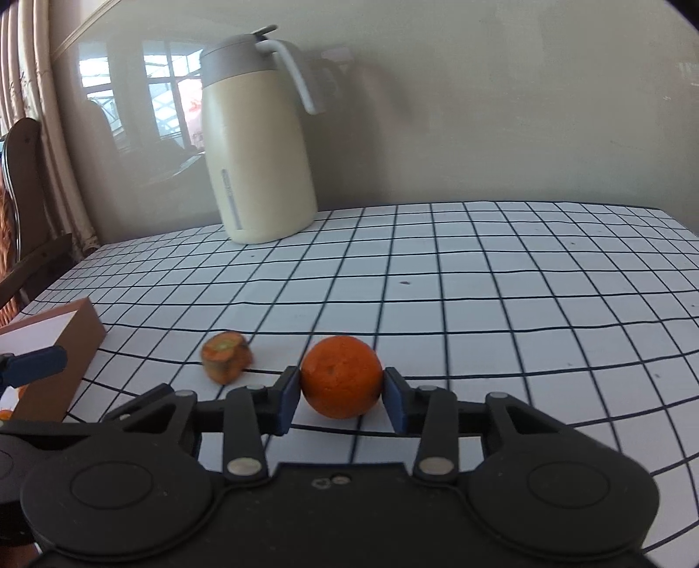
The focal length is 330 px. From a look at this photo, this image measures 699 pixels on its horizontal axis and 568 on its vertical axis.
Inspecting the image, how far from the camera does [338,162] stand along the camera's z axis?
18.13 inches

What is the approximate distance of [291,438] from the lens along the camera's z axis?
0.162m

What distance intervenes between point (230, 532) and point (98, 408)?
0.775 ft

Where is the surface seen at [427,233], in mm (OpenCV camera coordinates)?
(93, -72, 351)

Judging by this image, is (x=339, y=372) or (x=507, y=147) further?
(x=507, y=147)

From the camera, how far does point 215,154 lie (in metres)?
0.351

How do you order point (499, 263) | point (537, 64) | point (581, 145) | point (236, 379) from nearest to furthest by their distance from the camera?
point (236, 379)
point (499, 263)
point (537, 64)
point (581, 145)

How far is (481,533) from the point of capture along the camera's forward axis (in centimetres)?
3.9

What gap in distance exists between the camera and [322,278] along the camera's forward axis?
0.996ft

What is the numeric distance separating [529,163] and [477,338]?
0.349 meters

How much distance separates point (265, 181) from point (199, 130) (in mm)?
241

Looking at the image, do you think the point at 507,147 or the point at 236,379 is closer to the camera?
the point at 236,379

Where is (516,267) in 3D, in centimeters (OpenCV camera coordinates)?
(15.5, -2.8, 26.4)

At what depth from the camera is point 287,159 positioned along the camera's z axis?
1.197ft

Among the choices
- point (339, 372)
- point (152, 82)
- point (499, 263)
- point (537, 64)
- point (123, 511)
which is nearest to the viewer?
point (123, 511)

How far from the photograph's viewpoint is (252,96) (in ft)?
1.029

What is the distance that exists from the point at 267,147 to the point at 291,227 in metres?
0.105

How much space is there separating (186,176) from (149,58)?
26.0cm

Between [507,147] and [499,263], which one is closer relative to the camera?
[499,263]

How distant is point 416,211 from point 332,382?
33.6 centimetres

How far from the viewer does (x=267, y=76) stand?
1.025 ft

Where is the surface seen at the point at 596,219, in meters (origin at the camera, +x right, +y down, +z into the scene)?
(0.333, -0.105, 0.326)

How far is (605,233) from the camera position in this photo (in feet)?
0.955
